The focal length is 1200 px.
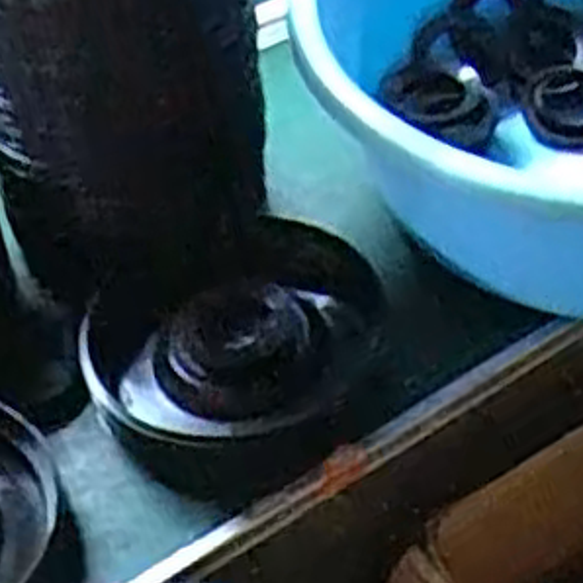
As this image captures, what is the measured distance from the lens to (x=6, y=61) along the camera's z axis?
63.9cm

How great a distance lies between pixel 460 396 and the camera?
654 mm

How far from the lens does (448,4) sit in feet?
2.686

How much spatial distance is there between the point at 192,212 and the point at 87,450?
17.6cm

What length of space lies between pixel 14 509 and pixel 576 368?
332 mm

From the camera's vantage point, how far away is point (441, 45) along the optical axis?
2.729 feet

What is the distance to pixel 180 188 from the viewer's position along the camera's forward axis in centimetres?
74.1

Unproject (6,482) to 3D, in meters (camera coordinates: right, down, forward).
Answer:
(-0.147, 0.099, 0.638)

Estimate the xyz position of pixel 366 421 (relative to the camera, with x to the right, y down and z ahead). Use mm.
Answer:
(40, 69, 633)

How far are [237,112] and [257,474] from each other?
0.222m

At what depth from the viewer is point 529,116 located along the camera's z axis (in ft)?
2.570

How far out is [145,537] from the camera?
610 millimetres

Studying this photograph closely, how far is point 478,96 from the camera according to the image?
2.528 feet

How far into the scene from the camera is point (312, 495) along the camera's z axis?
0.625 m

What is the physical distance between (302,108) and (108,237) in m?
0.140

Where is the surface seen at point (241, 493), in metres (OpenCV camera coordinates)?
(-0.026, 0.106, 0.630)

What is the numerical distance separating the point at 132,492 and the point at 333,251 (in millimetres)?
174

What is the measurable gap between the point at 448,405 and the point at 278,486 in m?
0.103
